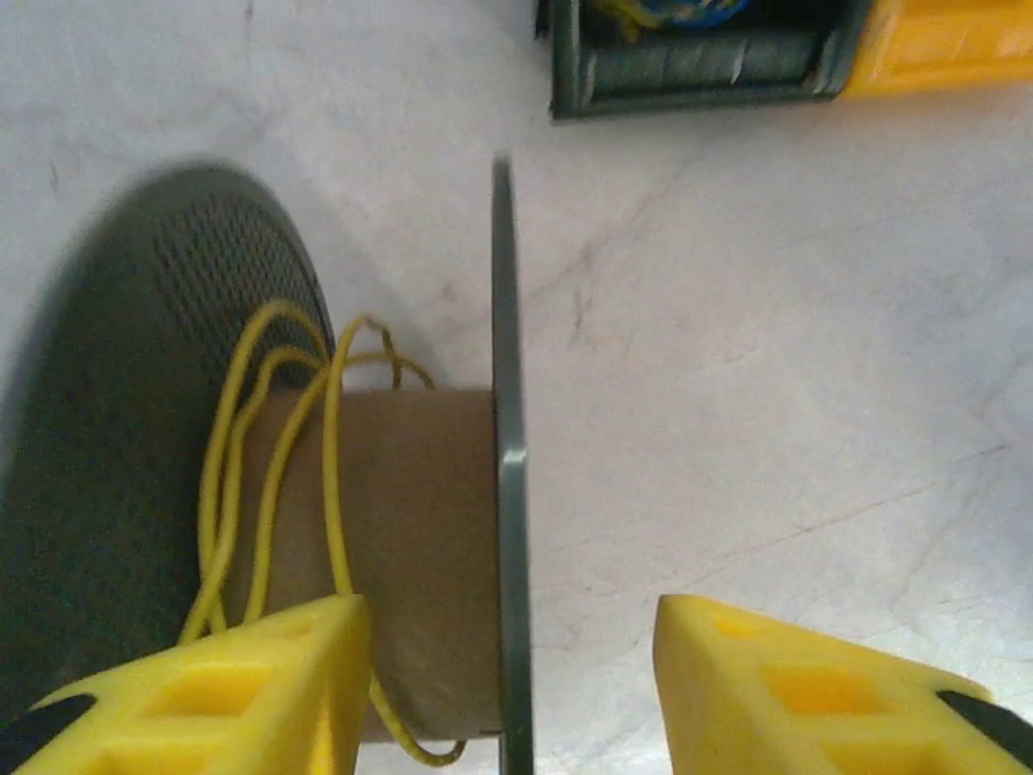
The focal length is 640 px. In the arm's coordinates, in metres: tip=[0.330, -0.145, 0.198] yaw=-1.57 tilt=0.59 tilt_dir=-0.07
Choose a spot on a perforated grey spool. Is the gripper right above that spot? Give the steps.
Perforated grey spool: at (108, 402)
Spot straight below the gripper: (512, 629)
Offset right in the image ~ -0.066 m
Offset up in the image ~ 0.034 m
Image right, in the arm's axes = (cos(yaw), sin(yaw)) = (cos(-1.57), sin(-1.57)) = (0.001, -1.000)
Image up, in the arm's axes = (-sin(yaw), cos(yaw)) = (1.000, 0.001)
Move = offset right * image right + offset up * image up = -0.066 * (0.001, -1.000) + 0.034 * (1.000, 0.001) = (0.034, 0.066) m
Goal = tip + move = (0.330, -0.145) + (0.034, 0.066) = (0.364, -0.079) m
Length of the move = sqrt(0.034**2 + 0.066**2) = 0.074 m
Lined up (within 0.02 m)? 0.074 >= 0.02, so no
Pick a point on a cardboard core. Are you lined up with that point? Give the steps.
Cardboard core: at (428, 580)
Spot straight below the gripper: (512, 629)
Offset right in the image ~ -0.015 m
Offset up in the image ~ 0.002 m
Image right, in the arm's axes = (cos(yaw), sin(yaw)) = (cos(-1.57), sin(-1.57)) = (0.001, -1.000)
Image up, in the arm's axes = (-sin(yaw), cos(yaw)) = (1.000, 0.001)
Move = offset right * image right + offset up * image up = -0.015 * (0.001, -1.000) + 0.002 * (1.000, 0.001) = (0.002, 0.015) m
Goal = tip + move = (0.330, -0.145) + (0.002, 0.015) = (0.332, -0.130) m
Length of the move = sqrt(0.002**2 + 0.015**2) = 0.015 m
Lined up (within 0.02 m)? 0.015 < 0.02, so yes
